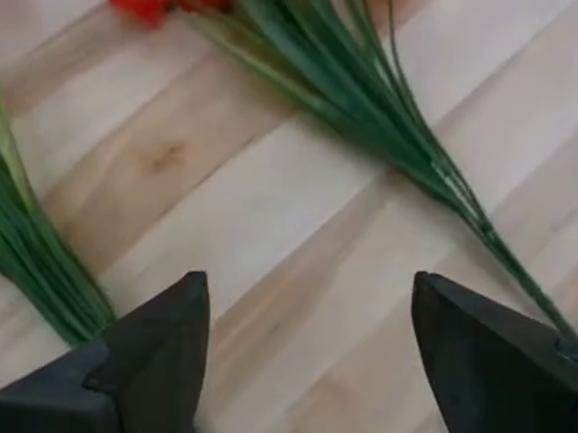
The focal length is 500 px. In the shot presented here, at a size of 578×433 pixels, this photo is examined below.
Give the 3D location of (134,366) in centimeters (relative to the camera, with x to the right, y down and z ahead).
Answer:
(-2.0, 2.0, 6.4)

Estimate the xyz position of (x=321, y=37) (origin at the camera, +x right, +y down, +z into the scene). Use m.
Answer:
(0.013, -0.072, 0.198)

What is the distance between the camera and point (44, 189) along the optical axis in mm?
189

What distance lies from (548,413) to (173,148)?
0.545 ft

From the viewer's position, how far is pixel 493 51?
0.755ft

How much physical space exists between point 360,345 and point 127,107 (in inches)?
5.41

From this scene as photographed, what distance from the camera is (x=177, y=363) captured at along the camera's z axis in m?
0.08

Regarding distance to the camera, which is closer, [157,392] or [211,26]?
[157,392]

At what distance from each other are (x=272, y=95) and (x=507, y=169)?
11.2 cm

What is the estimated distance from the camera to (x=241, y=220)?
203 mm

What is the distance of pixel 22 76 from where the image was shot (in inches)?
7.51

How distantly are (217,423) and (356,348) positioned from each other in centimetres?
6.4

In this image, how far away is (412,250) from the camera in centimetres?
21.6

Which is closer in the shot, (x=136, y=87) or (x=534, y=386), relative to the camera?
(x=534, y=386)

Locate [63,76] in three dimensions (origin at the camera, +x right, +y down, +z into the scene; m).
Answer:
(-0.091, -0.056, 0.194)

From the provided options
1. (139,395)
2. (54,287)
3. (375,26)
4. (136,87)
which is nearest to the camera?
(139,395)

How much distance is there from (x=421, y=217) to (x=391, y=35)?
8.1cm

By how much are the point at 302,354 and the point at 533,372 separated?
0.14 meters

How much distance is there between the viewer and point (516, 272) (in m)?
0.22

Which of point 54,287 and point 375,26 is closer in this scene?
point 54,287

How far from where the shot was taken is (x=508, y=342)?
73mm

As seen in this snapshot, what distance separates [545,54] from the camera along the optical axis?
0.772 ft

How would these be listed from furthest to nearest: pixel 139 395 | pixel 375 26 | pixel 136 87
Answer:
pixel 375 26 → pixel 136 87 → pixel 139 395
